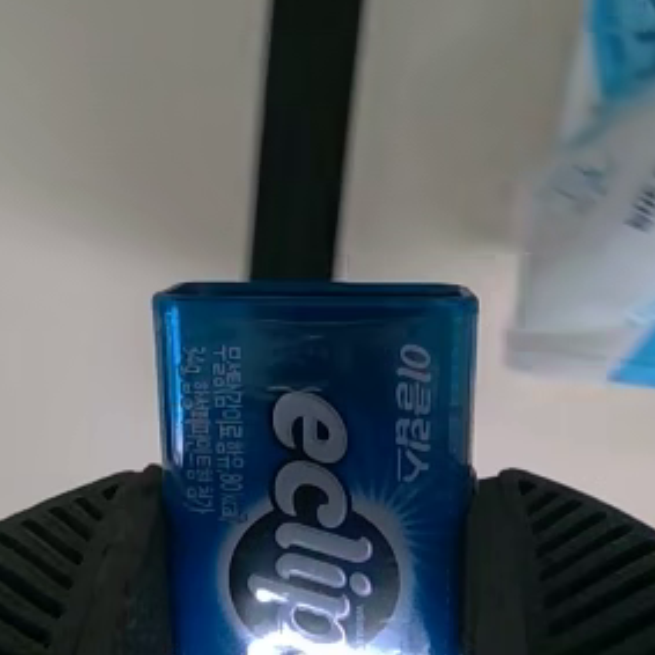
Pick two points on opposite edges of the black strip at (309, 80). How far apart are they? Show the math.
Actual size ≈ 1.7 cm
Opposite edges: (267, 77), (352, 85)
Size in the image = √((352 − 267)² + (85 − 77)²) = 85 px
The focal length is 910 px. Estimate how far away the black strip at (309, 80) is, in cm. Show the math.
Depth = focal length × actual size ÷ size in the image = 910 × 1.7 ÷ 85 = 18.2 cm
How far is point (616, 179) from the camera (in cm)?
13.4
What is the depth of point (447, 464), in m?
0.11
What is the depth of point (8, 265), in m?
0.18
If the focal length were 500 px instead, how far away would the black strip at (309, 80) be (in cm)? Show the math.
Depth = focal length × actual size ÷ size in the image = 500 × 1.7 ÷ 85 = 10.0 cm
